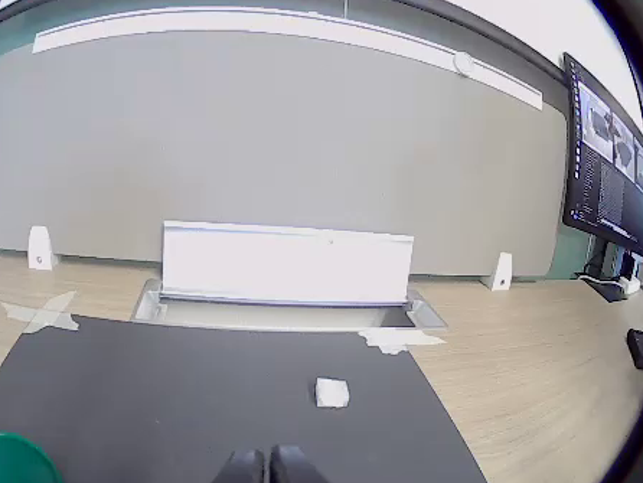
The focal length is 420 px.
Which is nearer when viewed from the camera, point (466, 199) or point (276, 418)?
point (276, 418)

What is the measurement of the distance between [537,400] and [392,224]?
31.2 cm

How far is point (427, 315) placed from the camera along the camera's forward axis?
481 mm

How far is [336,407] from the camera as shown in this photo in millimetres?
292

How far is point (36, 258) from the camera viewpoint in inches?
16.74

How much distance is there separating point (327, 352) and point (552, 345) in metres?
0.309

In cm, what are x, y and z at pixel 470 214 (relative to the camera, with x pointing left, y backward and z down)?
(-21.5, -53.9, -3.9)

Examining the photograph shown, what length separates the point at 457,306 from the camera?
1.657 feet

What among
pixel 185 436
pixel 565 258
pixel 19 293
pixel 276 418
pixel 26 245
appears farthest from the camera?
pixel 565 258

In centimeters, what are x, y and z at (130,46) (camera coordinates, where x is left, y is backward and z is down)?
(22.2, -38.5, -23.9)

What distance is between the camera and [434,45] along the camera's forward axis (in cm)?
45.7

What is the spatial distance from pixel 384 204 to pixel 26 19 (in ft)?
2.116

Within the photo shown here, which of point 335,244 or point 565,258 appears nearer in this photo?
point 335,244

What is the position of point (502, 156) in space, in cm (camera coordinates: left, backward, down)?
(-27.4, -52.3, -12.5)

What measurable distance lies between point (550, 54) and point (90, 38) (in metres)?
0.739

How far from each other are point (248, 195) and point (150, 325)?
0.191 metres

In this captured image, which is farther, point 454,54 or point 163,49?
point 454,54

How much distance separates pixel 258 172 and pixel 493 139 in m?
0.337

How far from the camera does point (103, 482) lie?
0.542ft

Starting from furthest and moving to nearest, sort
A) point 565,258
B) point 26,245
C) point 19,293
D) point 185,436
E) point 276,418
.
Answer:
point 565,258, point 26,245, point 19,293, point 276,418, point 185,436

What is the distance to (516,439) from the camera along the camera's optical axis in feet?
0.808

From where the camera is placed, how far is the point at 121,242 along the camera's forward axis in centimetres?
46.0

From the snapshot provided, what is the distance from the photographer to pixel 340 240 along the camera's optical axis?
49.5 centimetres
